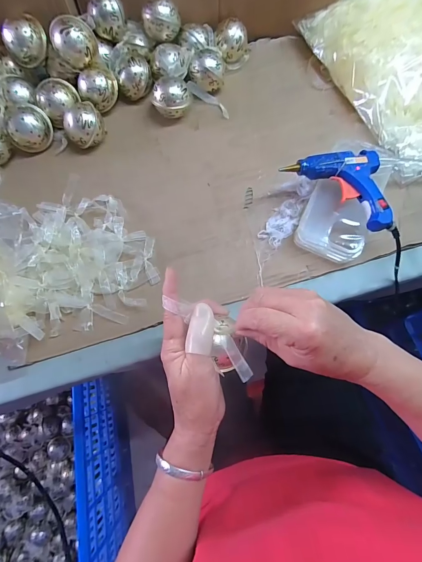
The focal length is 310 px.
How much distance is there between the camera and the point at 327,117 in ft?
1.557

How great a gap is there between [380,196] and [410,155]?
127 millimetres

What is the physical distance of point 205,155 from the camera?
1.493 feet

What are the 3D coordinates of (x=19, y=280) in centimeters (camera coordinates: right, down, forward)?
(-23.1, -0.1, 37.0)

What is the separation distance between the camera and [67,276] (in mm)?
383

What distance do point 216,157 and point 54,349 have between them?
34.4 centimetres

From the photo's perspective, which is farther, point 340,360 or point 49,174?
point 49,174

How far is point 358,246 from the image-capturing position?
1.234 feet

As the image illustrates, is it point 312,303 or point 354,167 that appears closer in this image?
point 312,303

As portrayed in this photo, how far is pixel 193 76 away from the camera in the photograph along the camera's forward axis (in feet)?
1.500

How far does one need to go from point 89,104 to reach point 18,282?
0.260m

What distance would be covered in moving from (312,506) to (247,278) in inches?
9.81

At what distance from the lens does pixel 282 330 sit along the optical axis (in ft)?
0.773

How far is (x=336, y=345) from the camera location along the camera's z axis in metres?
0.243

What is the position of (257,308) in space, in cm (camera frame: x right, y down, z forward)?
(3.8, 2.2, 25.3)

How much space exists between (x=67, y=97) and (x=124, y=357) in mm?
376

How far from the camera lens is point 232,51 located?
475 mm

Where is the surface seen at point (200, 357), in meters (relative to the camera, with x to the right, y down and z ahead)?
(-0.010, 0.068, 0.274)

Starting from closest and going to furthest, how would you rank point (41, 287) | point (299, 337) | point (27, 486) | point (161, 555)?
point (299, 337)
point (161, 555)
point (41, 287)
point (27, 486)

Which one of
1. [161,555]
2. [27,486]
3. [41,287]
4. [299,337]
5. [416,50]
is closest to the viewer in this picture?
[299,337]

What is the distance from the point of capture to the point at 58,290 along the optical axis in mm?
385

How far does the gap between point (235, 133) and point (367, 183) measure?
0.210m

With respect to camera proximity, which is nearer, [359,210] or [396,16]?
[359,210]
